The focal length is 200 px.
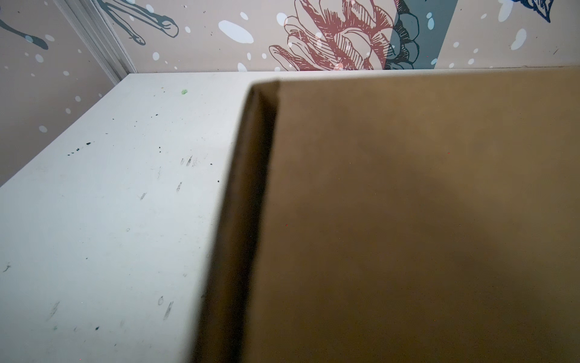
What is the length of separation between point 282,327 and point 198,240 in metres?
0.152

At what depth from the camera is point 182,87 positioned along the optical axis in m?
0.371

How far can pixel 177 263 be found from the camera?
0.603 feet

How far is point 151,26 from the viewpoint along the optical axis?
39.4 cm

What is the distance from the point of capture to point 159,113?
1.073ft

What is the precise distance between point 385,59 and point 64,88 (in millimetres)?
587

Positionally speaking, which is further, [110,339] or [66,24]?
[66,24]

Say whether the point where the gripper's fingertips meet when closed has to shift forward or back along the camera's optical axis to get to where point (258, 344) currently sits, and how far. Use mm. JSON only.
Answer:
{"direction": "forward", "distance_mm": 41}

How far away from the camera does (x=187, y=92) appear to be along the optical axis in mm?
359

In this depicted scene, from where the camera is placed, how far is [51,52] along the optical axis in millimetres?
347

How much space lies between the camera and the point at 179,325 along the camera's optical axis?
0.155m

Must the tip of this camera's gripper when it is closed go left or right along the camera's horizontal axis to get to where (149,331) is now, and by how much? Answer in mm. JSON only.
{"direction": "left", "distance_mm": 105}

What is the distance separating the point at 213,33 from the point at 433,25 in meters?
0.388

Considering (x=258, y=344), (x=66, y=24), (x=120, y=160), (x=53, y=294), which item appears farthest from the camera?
(x=66, y=24)

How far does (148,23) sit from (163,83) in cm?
11.4

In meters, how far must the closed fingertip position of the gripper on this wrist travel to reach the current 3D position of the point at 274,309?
0.070

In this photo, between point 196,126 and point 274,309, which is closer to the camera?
point 274,309

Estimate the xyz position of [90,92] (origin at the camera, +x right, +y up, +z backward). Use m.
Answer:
(-0.397, 0.157, -0.407)

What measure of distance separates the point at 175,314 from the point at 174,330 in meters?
0.010

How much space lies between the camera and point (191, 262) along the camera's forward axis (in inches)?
7.21

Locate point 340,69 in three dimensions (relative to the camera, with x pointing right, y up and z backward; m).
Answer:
(0.102, 0.197, -0.401)

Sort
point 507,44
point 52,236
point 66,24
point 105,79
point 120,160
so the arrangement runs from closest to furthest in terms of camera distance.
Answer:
1. point 52,236
2. point 120,160
3. point 507,44
4. point 66,24
5. point 105,79

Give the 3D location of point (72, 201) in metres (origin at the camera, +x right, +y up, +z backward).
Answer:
(-0.250, -0.026, -0.235)

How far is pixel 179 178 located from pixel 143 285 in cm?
10.8

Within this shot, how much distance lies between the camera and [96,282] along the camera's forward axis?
179 millimetres

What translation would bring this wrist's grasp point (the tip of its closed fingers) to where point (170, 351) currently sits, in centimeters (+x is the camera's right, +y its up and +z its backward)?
(-8.4, -6.6, -5.2)
